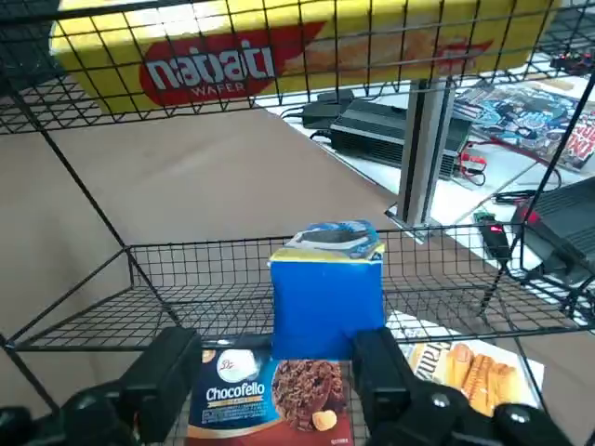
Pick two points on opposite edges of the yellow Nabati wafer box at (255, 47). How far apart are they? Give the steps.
True span ≈ 19.0 cm
Edges: (63, 67), (552, 17)
Apparent span = √((552 - 63)² + (67 - 17)²) = 492 px
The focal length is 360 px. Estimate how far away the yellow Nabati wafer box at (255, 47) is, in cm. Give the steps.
Depth = focal length × true span / apparent span = 360 × 19.0 / 492 = 13.9 cm
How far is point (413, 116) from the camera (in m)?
0.44
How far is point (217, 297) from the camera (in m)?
0.52
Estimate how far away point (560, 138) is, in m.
0.67
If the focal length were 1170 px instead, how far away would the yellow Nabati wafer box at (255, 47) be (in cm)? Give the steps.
Depth = focal length × true span / apparent span = 1170 × 19.0 / 492 = 45.2 cm
